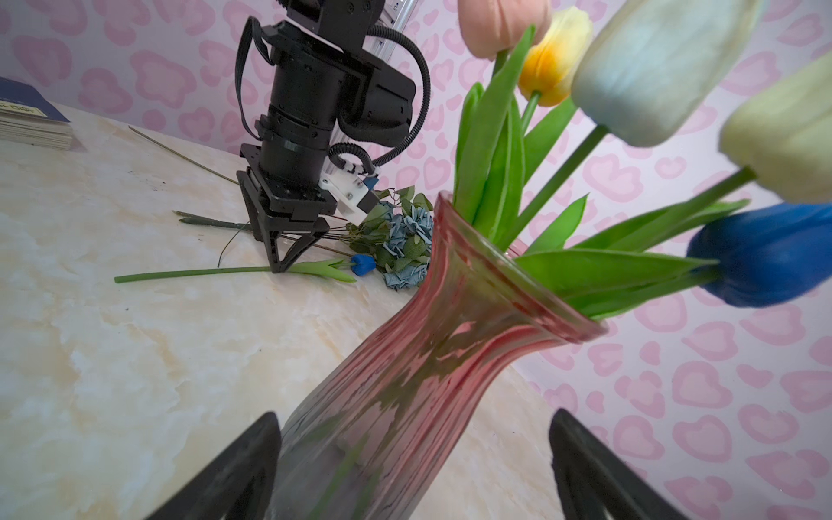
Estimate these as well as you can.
(1) Is a small rightward camera yaw a good way to centre the vivid blue rose at (755, 282)?
Solution: Yes.
(2) After flipping this image so left swaps with right, is the vivid blue rose at (755, 282) on the left or right?
Solution: Left.
(3) If you swept your eyes down from the top edge of the picture, which of the vase at (374, 430) or the vivid blue rose at (755, 282) would you come to first?
Solution: The vivid blue rose.
(4) With one ping from a sonar on the camera, would it pick up the echo off the vase at (374, 430) before the one off the vivid blue rose at (755, 282)?
Solution: No.
